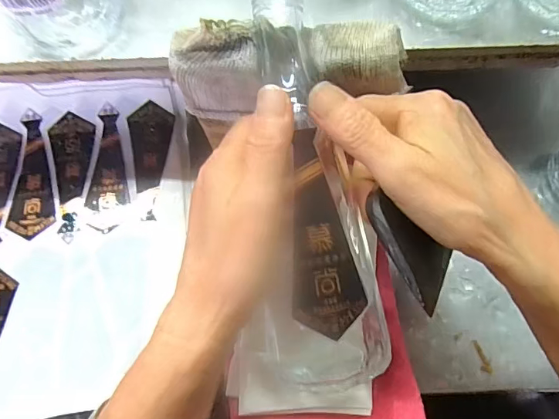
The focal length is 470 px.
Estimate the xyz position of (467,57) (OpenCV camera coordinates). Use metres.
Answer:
(0.117, -0.095, 0.282)

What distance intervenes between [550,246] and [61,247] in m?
0.338

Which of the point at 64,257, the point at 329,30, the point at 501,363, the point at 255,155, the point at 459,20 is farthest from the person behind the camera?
the point at 64,257

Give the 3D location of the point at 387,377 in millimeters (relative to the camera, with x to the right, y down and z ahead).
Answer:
(65, 101, 278)

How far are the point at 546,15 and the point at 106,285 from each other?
0.353m

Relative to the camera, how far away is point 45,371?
1.118ft

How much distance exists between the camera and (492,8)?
0.898ft

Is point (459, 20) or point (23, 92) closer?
point (459, 20)

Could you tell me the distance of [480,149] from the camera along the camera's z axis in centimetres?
20.4

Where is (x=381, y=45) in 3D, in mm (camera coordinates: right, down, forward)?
(53, -86, 239)

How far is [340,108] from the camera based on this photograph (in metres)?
0.211

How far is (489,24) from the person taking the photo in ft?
0.891

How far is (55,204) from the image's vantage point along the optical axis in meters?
0.387

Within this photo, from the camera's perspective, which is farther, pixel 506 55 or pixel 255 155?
pixel 506 55

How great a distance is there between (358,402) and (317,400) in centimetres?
2.4

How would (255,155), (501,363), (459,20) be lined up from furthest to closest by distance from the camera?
(501,363) > (459,20) > (255,155)

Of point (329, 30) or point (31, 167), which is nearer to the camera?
point (329, 30)

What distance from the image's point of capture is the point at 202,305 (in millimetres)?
212

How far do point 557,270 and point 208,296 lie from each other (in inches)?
5.93

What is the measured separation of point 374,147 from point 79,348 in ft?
0.882

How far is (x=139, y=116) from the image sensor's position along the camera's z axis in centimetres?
40.1

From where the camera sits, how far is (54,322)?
35.3 cm

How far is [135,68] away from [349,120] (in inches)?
6.33
